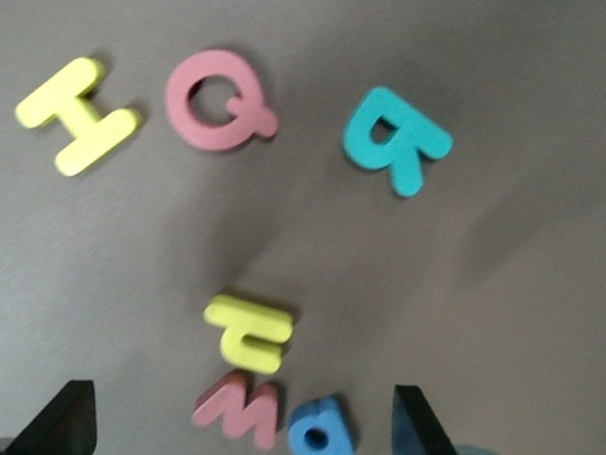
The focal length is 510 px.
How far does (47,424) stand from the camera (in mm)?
120

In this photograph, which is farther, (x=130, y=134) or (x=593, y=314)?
(x=593, y=314)

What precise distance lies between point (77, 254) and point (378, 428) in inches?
5.59

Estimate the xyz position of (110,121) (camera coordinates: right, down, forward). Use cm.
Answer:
(-6.5, -3.6, 16.6)

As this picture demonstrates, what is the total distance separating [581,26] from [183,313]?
0.573 ft

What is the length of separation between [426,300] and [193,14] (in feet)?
0.44

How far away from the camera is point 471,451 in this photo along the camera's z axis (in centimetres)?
22.1

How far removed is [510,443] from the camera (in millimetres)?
222

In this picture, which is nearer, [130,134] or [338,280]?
[130,134]

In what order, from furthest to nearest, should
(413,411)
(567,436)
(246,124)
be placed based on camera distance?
1. (567,436)
2. (246,124)
3. (413,411)

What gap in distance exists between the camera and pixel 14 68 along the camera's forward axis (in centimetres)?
16.6

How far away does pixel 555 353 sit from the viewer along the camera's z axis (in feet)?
0.69

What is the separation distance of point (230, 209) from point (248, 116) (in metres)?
0.04

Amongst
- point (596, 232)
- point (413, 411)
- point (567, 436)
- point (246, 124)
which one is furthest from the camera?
point (567, 436)

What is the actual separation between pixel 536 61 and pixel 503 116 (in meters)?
0.02

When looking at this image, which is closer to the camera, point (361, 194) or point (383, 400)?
point (361, 194)

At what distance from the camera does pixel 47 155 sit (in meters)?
0.18

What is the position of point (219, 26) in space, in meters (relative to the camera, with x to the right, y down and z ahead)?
(-0.028, -0.067, 0.166)

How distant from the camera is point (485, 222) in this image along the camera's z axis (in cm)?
19.1

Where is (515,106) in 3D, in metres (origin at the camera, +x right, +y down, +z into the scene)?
(0.074, -0.042, 0.178)

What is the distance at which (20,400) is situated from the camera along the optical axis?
0.20 m

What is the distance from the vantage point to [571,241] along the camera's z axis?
195 mm

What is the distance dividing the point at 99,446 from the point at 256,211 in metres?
0.12
